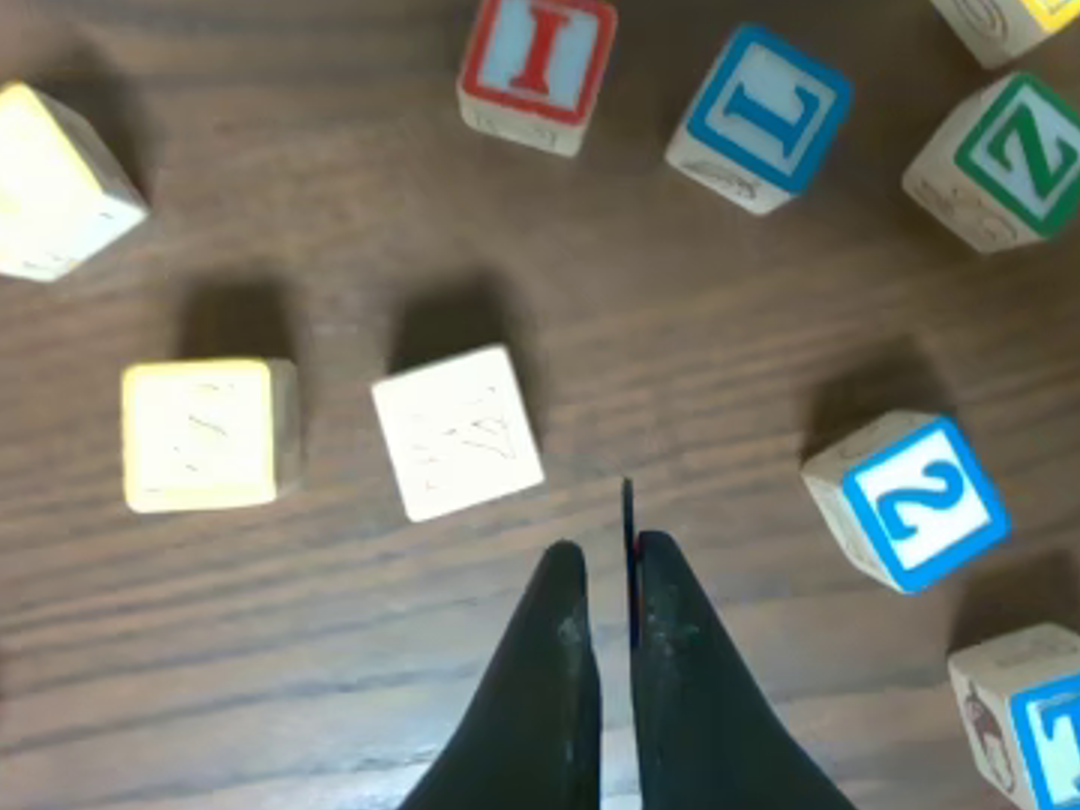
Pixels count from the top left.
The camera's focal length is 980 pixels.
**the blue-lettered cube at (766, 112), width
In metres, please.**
My estimate is 0.03 meters.

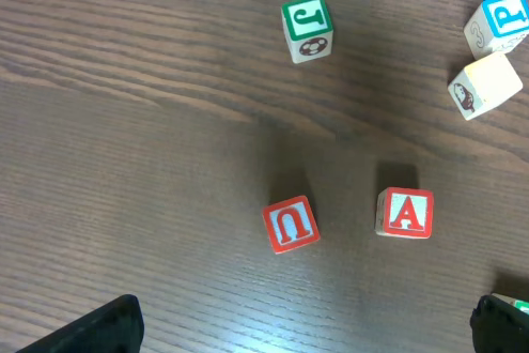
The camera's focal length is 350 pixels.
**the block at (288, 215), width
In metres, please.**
My estimate is 0.03 meters.

